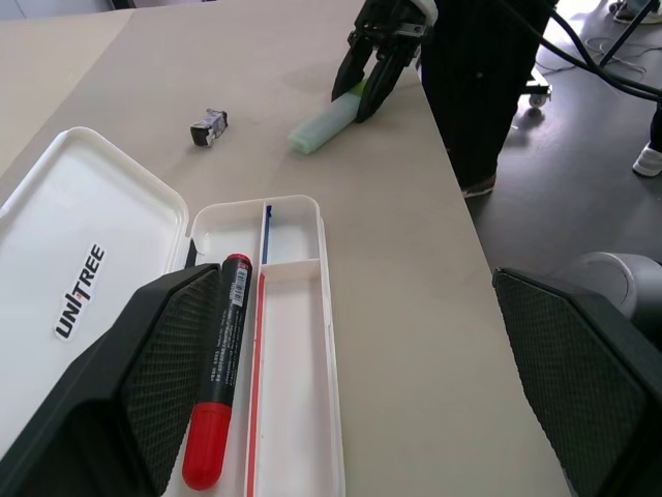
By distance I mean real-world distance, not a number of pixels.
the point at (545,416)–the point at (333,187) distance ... 24.8 cm
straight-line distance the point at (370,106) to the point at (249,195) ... 13.8 cm
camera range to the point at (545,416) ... 7.9 cm
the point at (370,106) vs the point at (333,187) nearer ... the point at (333,187)
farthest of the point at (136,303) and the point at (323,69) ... the point at (323,69)
